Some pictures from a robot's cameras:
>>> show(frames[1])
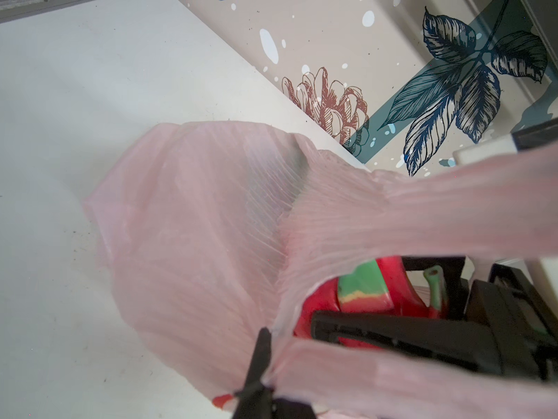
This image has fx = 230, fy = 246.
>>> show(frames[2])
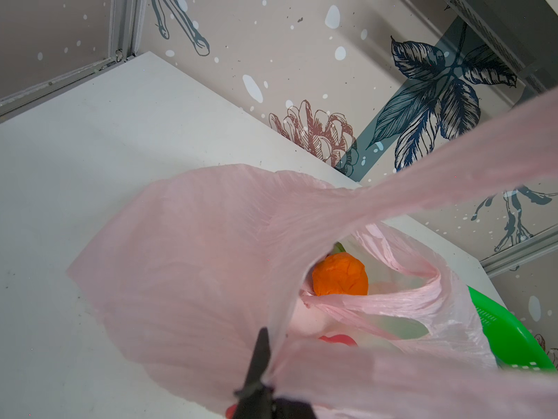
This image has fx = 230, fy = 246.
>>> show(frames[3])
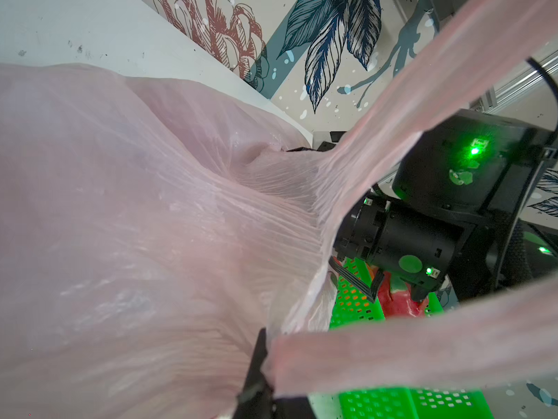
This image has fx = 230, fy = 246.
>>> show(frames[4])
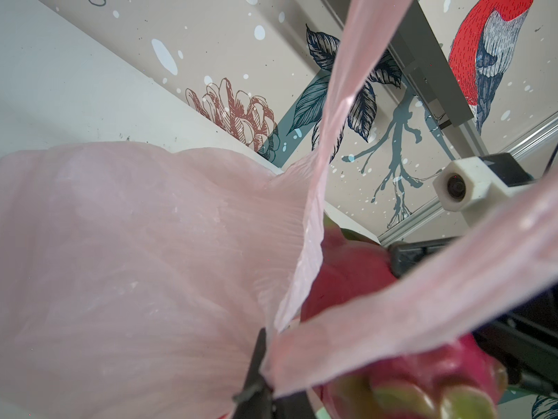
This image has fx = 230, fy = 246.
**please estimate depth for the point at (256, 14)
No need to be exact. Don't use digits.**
forty-six centimetres

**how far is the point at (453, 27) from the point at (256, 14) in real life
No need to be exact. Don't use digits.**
forty-five centimetres

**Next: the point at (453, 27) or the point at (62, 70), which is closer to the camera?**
the point at (62, 70)

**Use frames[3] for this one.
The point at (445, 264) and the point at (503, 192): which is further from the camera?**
the point at (445, 264)

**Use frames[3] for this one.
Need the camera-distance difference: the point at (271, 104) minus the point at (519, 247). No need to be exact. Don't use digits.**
forty-five centimetres

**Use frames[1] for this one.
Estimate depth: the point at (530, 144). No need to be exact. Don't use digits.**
ten centimetres

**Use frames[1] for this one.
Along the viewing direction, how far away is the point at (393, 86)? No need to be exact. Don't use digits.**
fifty-three centimetres

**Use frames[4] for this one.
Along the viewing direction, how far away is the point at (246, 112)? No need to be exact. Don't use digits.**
fifty-eight centimetres

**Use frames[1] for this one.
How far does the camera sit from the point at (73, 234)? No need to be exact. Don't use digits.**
eighteen centimetres

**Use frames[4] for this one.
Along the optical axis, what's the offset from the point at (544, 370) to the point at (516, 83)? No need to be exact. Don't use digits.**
fifty-five centimetres

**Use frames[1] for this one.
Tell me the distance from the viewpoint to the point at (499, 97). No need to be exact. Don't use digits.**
fifty-three centimetres

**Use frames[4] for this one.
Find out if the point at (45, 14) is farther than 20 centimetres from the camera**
yes

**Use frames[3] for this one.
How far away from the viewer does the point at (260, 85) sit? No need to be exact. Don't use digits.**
fifty-nine centimetres

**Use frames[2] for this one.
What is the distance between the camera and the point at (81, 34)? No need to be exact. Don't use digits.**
thirty-nine centimetres

